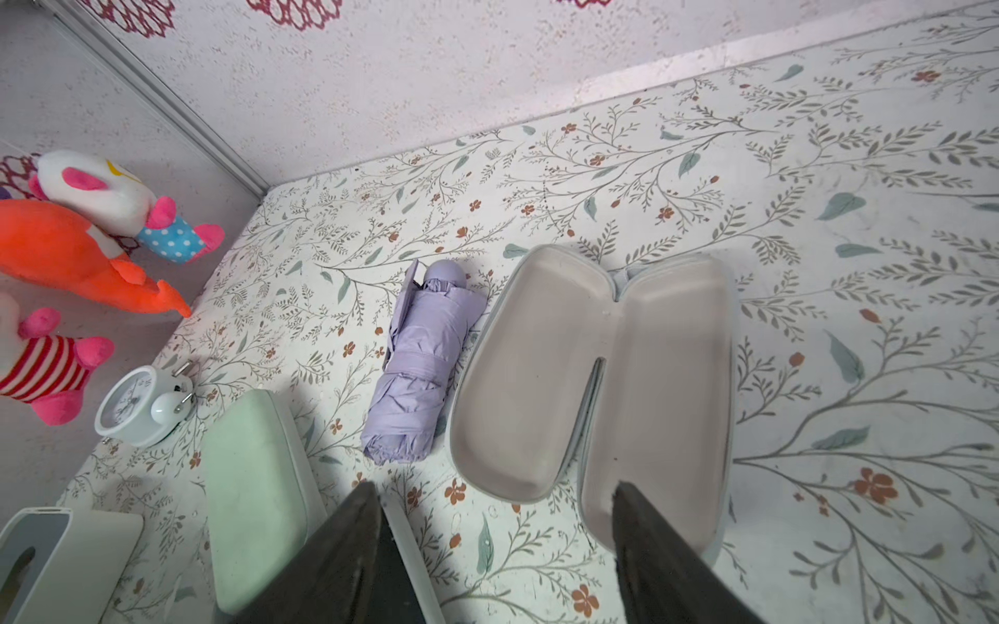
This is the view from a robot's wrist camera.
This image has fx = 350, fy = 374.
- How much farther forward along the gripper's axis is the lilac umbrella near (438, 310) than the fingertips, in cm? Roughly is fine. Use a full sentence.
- To be level with the lilac umbrella near (438, 310), the gripper must still advance 21 centimeters.
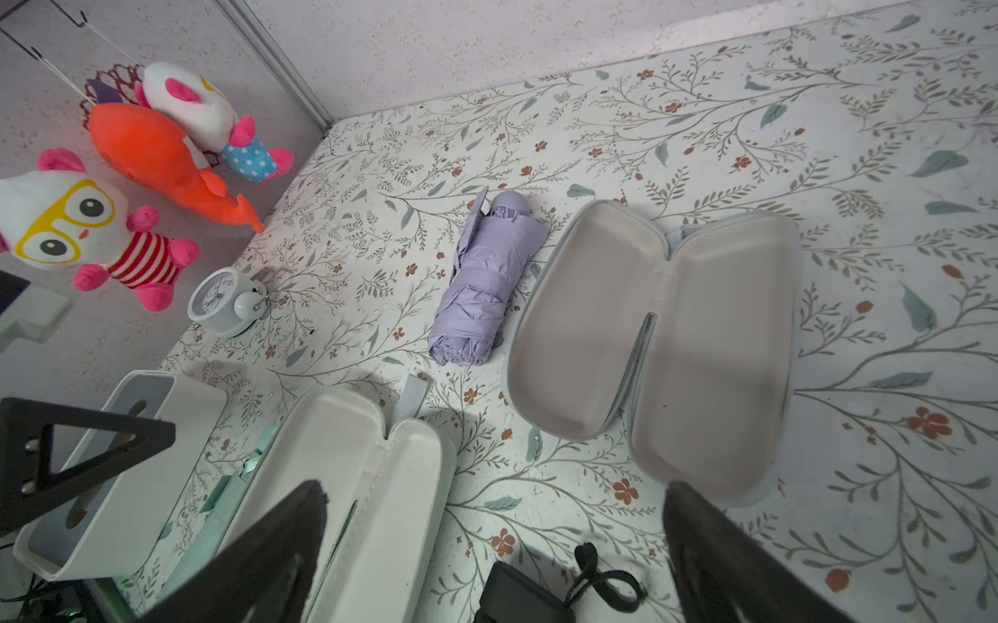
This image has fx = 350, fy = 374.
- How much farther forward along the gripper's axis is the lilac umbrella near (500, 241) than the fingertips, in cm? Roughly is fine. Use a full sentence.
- To be level with the lilac umbrella near (500, 241), the gripper must still advance 25 centimeters.
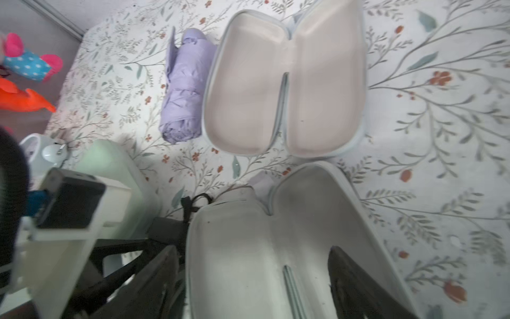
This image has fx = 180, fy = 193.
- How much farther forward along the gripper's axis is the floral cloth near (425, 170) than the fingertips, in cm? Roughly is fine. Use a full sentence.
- To be level with the floral cloth near (425, 170), the gripper must still advance 7 centimeters.
